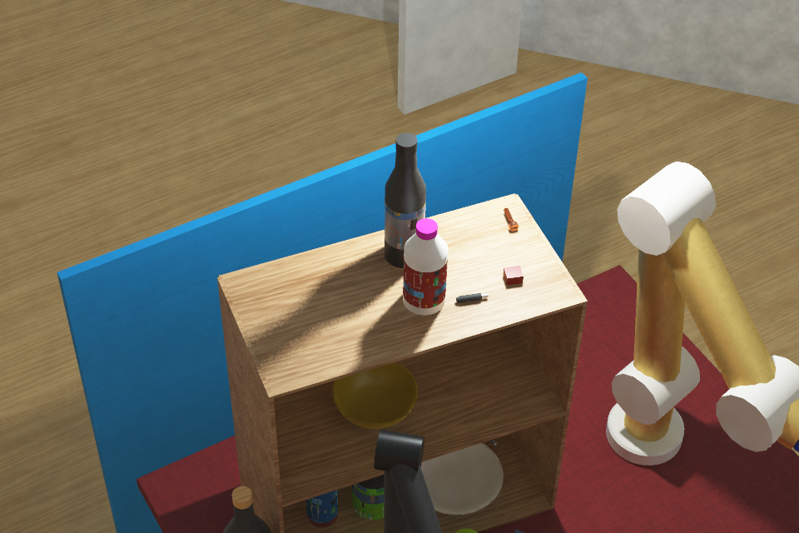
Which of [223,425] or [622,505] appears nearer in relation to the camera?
[622,505]

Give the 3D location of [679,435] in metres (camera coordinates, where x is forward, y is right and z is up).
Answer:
(2.628, 0.501, -0.301)

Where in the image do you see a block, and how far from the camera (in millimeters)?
(513,275), 2179 millimeters

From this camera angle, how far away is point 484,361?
7.971 feet

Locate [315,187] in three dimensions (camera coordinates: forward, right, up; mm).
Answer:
(2629, -151, 141)

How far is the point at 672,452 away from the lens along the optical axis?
2.615 meters

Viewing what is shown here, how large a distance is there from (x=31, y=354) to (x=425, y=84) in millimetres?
1401

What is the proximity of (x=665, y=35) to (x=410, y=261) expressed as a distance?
2.545 meters

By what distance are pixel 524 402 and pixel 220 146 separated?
6.907 feet

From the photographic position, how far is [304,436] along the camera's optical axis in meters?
2.320

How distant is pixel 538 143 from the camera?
113.52 inches

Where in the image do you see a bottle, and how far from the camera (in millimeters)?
(403,200), 2105 millimeters

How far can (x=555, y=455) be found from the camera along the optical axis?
8.075ft

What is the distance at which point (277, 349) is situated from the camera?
2.095 metres

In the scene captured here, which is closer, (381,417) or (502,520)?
(381,417)

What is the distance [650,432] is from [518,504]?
26.9 cm

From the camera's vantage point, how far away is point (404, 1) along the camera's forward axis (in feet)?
13.377

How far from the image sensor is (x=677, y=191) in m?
2.251

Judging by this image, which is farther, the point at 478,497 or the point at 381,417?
the point at 478,497
